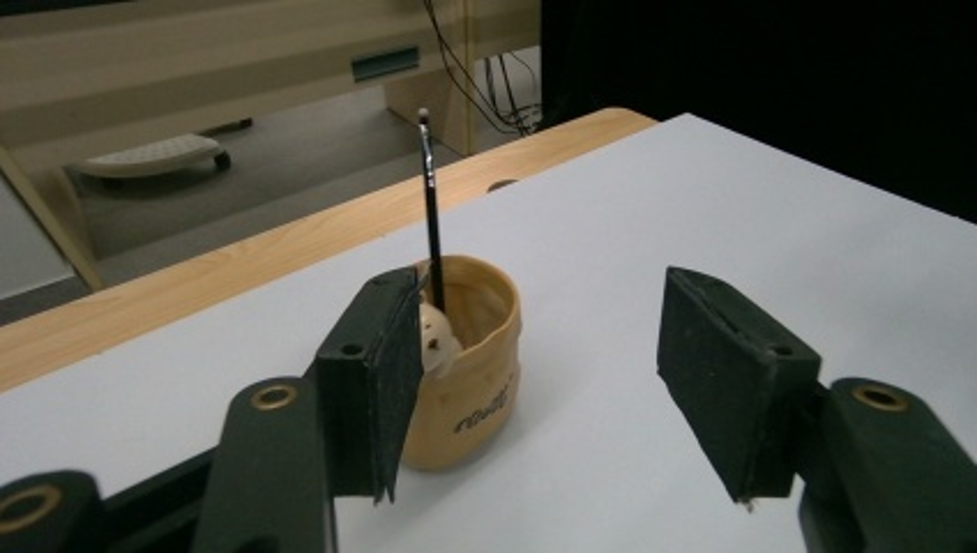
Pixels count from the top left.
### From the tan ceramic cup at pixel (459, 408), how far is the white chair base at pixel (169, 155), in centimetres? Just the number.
172.6

